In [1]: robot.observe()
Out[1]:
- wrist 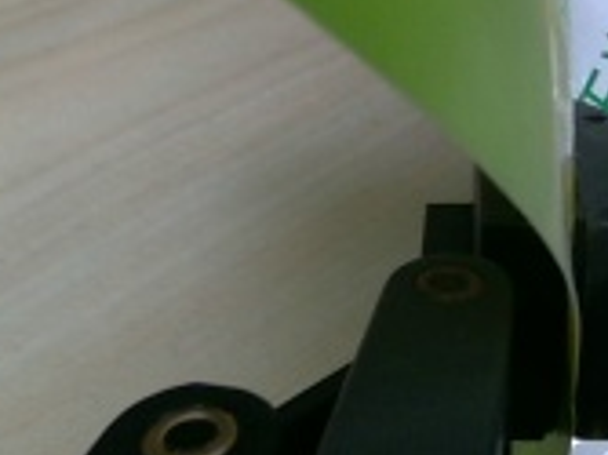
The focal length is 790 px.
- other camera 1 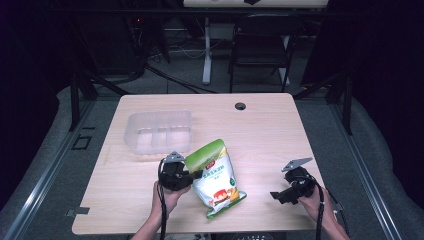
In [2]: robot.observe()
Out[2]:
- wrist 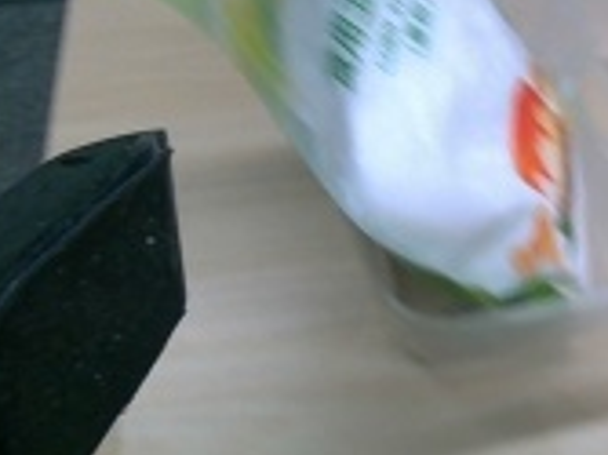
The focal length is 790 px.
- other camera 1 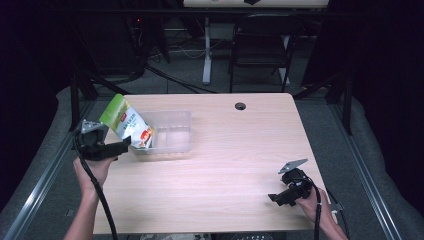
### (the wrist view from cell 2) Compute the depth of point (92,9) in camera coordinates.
39.3cm.

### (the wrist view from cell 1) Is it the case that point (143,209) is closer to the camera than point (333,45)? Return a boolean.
True

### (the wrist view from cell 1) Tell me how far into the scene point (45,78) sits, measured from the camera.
20.2cm.

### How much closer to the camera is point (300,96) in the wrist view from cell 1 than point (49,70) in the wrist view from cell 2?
103.0cm.

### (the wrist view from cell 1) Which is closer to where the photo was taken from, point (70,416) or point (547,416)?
Point (547,416).

